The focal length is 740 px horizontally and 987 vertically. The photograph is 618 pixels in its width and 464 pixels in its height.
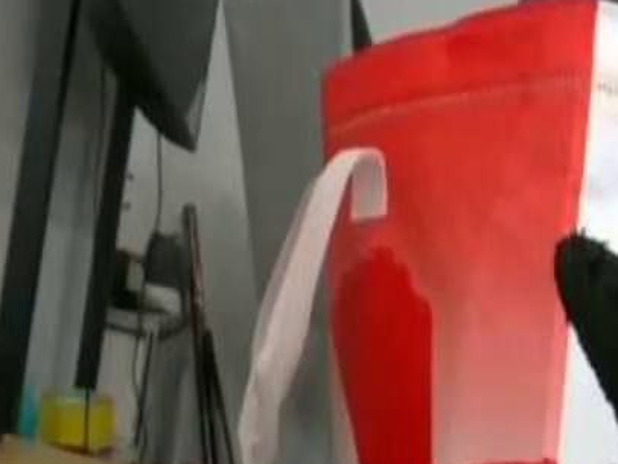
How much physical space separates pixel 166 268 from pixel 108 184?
3.625ft

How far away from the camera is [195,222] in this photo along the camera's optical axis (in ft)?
9.356

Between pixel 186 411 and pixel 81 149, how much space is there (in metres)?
1.671

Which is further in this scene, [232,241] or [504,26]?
[232,241]

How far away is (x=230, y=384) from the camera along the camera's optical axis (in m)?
2.967

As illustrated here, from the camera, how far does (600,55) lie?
229 millimetres

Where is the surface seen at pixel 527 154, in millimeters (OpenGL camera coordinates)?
(64, 17, -236)

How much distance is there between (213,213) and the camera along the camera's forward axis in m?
2.964

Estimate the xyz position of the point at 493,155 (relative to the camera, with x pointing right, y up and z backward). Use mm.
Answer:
(56, 18, -241)

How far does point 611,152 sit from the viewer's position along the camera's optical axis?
0.752 feet

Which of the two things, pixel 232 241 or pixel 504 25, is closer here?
pixel 504 25

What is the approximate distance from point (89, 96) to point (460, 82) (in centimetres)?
119.8

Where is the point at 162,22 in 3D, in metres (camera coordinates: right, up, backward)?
(-0.217, 0.230, -1.063)

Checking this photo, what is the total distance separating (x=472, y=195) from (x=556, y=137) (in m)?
0.027

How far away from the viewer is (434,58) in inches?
10.24

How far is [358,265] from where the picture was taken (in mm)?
279

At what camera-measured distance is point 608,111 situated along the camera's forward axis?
0.752 feet

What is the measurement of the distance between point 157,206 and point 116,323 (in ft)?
3.399

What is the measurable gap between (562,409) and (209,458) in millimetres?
2665

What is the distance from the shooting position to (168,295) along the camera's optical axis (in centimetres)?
236.5

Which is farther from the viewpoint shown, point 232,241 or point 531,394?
point 232,241
